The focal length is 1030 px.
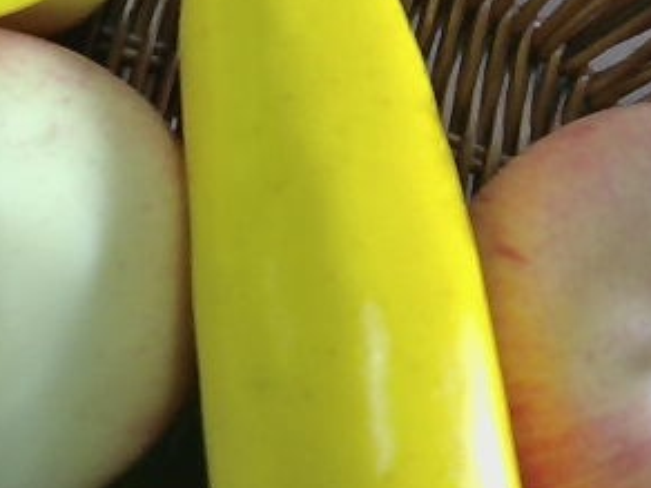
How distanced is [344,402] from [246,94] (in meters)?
0.046

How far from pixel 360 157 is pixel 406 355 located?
27 millimetres

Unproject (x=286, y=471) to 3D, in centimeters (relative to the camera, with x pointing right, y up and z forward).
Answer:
(-0.5, -2.7, 12.4)

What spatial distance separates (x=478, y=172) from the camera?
215 mm

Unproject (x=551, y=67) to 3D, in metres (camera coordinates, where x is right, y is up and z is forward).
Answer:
(0.047, 0.037, 0.214)

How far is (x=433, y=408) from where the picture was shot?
0.125 m

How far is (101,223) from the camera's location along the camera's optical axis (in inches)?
5.59

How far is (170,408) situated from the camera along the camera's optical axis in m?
0.154

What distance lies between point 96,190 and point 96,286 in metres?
0.013

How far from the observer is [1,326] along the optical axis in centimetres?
13.7

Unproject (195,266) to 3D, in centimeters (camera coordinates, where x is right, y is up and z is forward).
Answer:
(-1.8, -0.3, 14.5)

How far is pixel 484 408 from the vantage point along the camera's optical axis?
0.425 ft

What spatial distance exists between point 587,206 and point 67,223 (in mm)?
74

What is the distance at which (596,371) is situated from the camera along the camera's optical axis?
146 millimetres

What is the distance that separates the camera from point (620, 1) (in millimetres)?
202

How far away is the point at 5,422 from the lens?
0.459ft

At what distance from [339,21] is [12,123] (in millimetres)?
49

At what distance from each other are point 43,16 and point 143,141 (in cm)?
3.0
